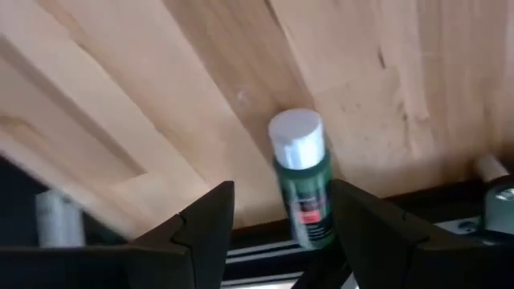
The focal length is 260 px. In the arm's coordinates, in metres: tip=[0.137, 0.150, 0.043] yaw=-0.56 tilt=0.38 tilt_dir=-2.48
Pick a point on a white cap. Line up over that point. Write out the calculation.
White cap: at (295, 128)
Spot straight below the gripper: (291, 141)
Error right in the image ≈ 0.002 m
Error up in the image ≈ 0.002 m
Image right, in the arm's axes = (cos(yaw), sin(yaw)) = (cos(-0.56), sin(-0.56)) = (0.847, -0.531)
Image up, in the arm's axes = (-sin(yaw), cos(yaw)) = (0.531, 0.847)
Move = error right × image right + error up × image up = 0.002 × (0.847, -0.531) + 0.002 × (0.531, 0.847) = (0.003, 0.001) m
Goal = tip + move = (0.137, 0.150) + (0.003, 0.001) = (0.140, 0.151) m
Distance to move = √(0.003² + 0.001²) = 0.003 m
Lined up to begin with (within 0.02 m)? 0.003 < 0.02, so yes
